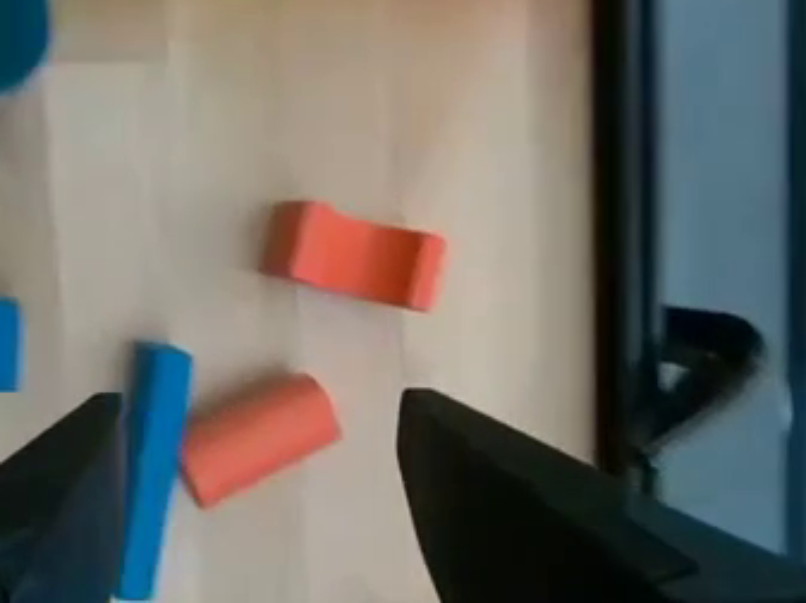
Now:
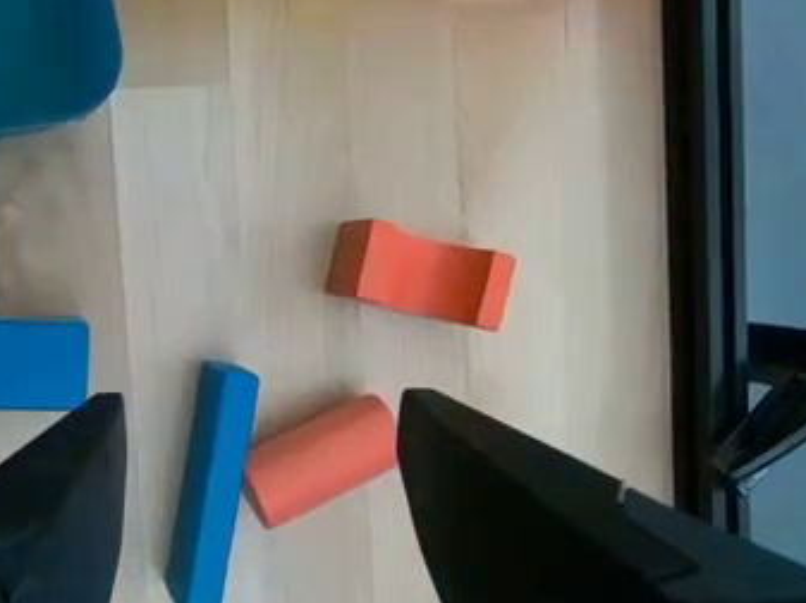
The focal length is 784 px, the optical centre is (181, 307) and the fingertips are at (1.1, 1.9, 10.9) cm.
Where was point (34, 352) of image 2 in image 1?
out of view
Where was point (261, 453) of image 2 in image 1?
[196, 433]
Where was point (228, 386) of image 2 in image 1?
[161, 366]
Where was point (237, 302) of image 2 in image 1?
[172, 282]
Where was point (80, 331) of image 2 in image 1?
[11, 310]
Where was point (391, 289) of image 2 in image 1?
[326, 270]
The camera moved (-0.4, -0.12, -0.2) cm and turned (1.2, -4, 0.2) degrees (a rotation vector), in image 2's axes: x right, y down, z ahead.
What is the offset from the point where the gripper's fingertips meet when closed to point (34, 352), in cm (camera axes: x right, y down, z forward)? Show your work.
In image 1: out of view, so can't triangulate
Depth ≈ 25.9 cm
Right of the camera = (x − centre x) × depth ÷ focal length = (34 − 181) × 25.9 ÷ 784 = -4.9 cm
Down from the camera = (y − centre y) × depth ÷ focal length = (352 − 307) × 25.9 ÷ 784 = 1.5 cm
Offset = (right, down, depth) − fingertips = (-4.9, 1.5, 25.9) − (1.1, 1.9, 10.9) = (-6.0, -0.4, 15.0) cm
If I closed now, would that point be between the fingertips? no
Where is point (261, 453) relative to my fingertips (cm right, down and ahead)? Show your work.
In image 1: (196, 433)
Lens distortion: small
Without the rotation = (196, 433) rotated by (-1.2, 4, -0.2) degrees = (252, 450)
Shift in x = 252 − 261 = -9 px, too small to triangulate
Depth ≈ 29.0 cm
Right of the camera = (x − centre x) × depth ÷ focal length = (261 − 181) × 29.0 ÷ 784 = 3.0 cm
Down from the camera = (y − centre y) × depth ÷ focal length = (453 − 307) × 29.0 ÷ 784 = 5.4 cm
Offset = (right, down, depth) − fingertips = (3.0, 5.4, 29.0) − (1.1, 1.9, 10.9) = (1.9, 3.5, 18.1) cm
If I closed now, would that point be between the fingertips? no
